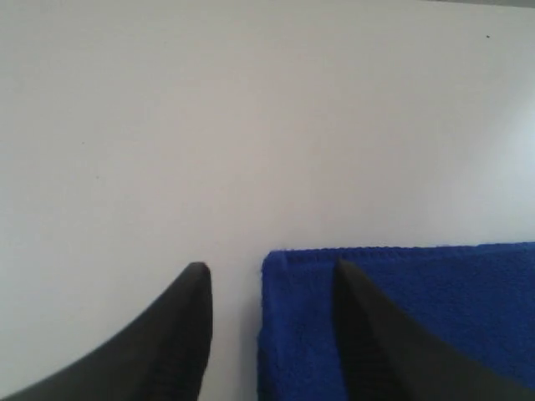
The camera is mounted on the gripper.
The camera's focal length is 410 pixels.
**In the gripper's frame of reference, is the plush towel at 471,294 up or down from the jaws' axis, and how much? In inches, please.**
1.5 in down

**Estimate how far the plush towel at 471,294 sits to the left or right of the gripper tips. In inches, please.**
3.4 in right

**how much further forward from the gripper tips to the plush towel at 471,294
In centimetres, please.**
approximately 5.1 cm

